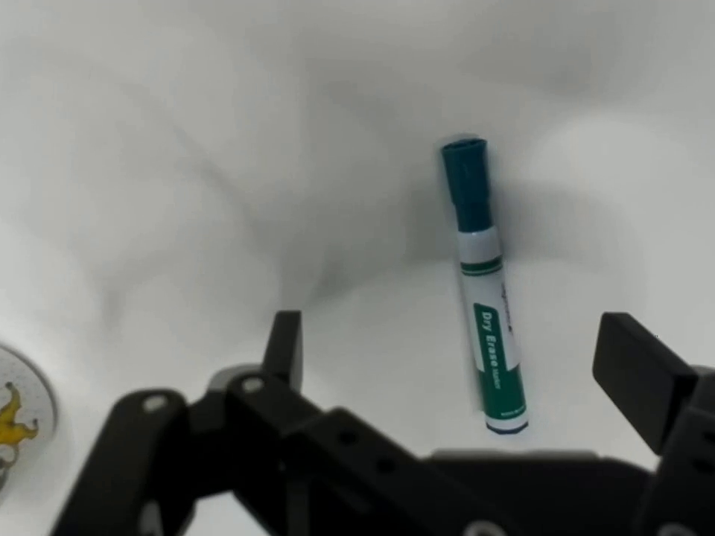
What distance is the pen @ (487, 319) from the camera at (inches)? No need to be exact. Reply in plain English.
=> The distance between the lens and the pen @ (487, 319) is 9 inches.
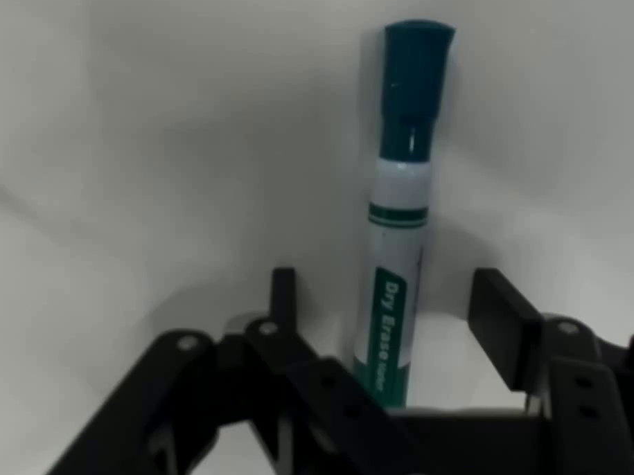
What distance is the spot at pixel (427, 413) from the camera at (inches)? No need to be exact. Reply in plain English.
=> The distance between the lens and the spot at pixel (427, 413) is 4 inches.
